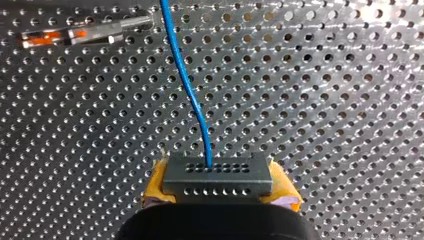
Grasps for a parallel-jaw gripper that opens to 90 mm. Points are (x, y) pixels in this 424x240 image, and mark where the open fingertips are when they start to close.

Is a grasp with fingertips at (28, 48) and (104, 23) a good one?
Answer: Yes

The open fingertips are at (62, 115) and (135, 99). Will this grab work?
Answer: No

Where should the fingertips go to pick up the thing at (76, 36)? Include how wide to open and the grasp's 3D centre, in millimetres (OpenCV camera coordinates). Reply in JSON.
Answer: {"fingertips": [[63, 7], [79, 61]], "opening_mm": 33, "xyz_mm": [-88, -58, 188]}

